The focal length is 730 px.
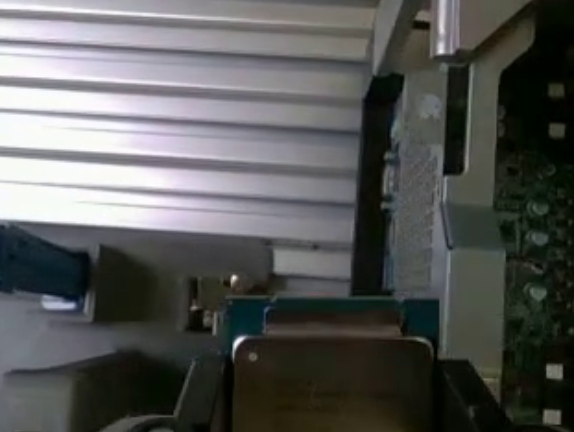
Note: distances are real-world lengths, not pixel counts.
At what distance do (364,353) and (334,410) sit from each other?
12 millimetres

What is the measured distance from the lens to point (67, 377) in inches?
9.12

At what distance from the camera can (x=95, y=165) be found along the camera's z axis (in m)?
0.384

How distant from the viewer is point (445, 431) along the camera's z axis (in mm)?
133

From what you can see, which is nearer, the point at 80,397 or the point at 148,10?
the point at 80,397

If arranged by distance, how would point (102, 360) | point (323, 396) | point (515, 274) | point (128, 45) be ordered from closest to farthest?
point (323, 396) < point (102, 360) < point (515, 274) < point (128, 45)

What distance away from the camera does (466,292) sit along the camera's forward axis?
8.26 inches

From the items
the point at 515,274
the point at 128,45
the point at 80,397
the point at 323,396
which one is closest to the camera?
the point at 323,396

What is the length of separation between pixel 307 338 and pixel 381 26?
208 mm

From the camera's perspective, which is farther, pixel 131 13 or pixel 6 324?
pixel 131 13

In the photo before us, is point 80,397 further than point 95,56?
No

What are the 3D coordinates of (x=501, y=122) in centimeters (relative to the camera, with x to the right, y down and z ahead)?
(10.9, -4.8, 36.9)

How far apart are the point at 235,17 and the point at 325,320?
0.285 meters

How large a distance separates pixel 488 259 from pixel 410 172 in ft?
0.286

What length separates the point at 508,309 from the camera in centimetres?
36.4

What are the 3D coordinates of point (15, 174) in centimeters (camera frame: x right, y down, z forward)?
(-14.5, -2.2, 38.4)

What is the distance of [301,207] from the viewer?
1.247ft

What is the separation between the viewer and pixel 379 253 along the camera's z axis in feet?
1.166

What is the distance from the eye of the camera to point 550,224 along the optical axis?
14.49 inches

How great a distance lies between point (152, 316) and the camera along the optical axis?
366mm

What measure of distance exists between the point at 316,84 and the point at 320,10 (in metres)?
0.042

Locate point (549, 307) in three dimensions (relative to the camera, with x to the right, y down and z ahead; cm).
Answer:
(13.0, 4.5, 36.3)

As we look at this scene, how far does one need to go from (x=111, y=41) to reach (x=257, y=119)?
3.60 inches
